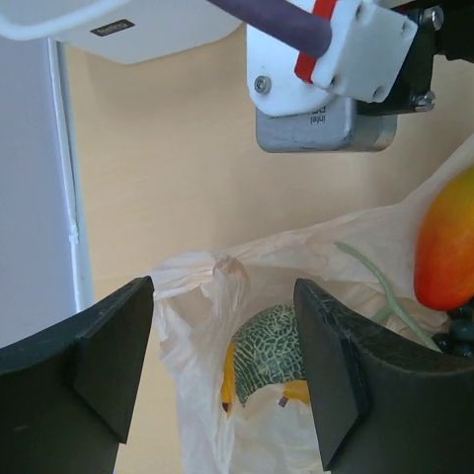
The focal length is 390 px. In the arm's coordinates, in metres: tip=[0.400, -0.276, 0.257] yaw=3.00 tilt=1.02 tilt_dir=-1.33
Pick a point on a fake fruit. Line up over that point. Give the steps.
Fake fruit: pixel (468, 227)
Spot straight below the gripper: (348, 259)
Error right in the picture ≈ 0.091 m
Error up in the picture ≈ 0.023 m
Picture right, in the arm's axes = (cos(yaw), sin(yaw)) = (cos(3.00), sin(3.00)) = (-0.990, 0.141)
Picture up, in the arm's axes = (-sin(yaw), cos(yaw)) = (-0.141, -0.990)
Move = error right · picture right + error up · picture up = 0.091 · (-0.990, 0.141) + 0.023 · (-0.141, -0.990) = (-0.093, -0.010) m
Target = tip + move = (0.400, -0.276) + (-0.093, -0.010) = (0.307, -0.286) m
Length of the move = √((-0.093)² + (-0.010)²) = 0.094 m
Lined up to begin with (within 0.02 m)? 0.094 ≥ 0.02, so no
